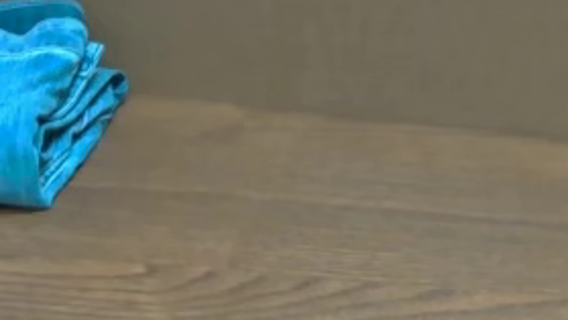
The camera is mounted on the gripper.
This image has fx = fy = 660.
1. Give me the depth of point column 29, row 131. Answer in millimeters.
Its depth is about 428 millimeters.
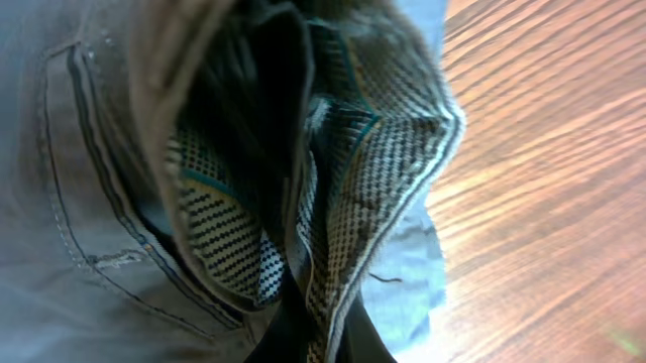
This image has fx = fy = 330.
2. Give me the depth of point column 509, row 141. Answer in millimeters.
Its depth is about 230 millimeters.
